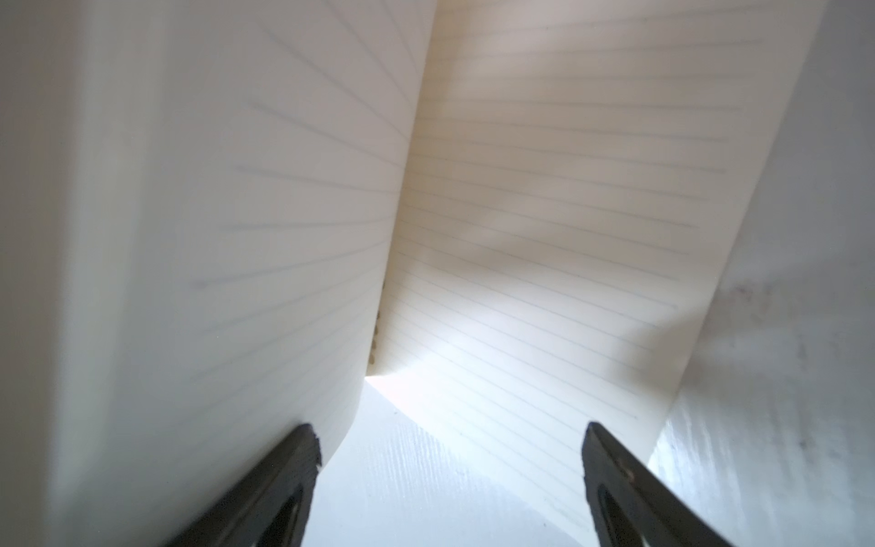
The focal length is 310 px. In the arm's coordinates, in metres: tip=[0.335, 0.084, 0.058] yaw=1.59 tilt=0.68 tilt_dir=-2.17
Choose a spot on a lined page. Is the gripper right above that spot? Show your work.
Lined page: at (599, 115)
Going straight down, the gripper lands at: (504, 382)
Offset right in the image ≈ 0.034 m
Offset up in the image ≈ 0.100 m
Image right, in the arm's axes = (cos(yaw), sin(yaw)) = (cos(1.59), sin(1.59)) = (-0.019, 1.000)
Image up, in the arm's axes = (-sin(yaw), cos(yaw)) = (-1.000, -0.019)
Move = offset right × image right + offset up × image up = 0.034 × (-0.019, 1.000) + 0.100 × (-1.000, -0.019) = (-0.101, 0.032) m
New position = tip + move = (0.335, 0.084) + (-0.101, 0.032) = (0.234, 0.116) m
Length of the move = √((-0.101)² + 0.032²) = 0.106 m
Lined up (within 0.02 m)? 0.106 ≥ 0.02, so no
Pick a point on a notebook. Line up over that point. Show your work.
Notebook: at (487, 169)
Going straight down, the gripper lands at: (504, 382)
Offset right in the image ≈ -0.008 m
Offset up in the image ≈ 0.088 m
Image right, in the arm's axes = (cos(yaw), sin(yaw)) = (cos(1.59), sin(1.59)) = (-0.019, 1.000)
Image up, in the arm's axes = (-sin(yaw), cos(yaw)) = (-1.000, -0.019)
Move = offset right × image right + offset up × image up = -0.008 × (-0.019, 1.000) + 0.088 × (-1.000, -0.019) = (-0.088, -0.010) m
New position = tip + move = (0.335, 0.084) + (-0.088, -0.010) = (0.247, 0.074) m
Length of the move = √((-0.088)² + (-0.010)²) = 0.089 m
Lined up before moving (within 0.02 m)? 0.089 ≥ 0.02, so no
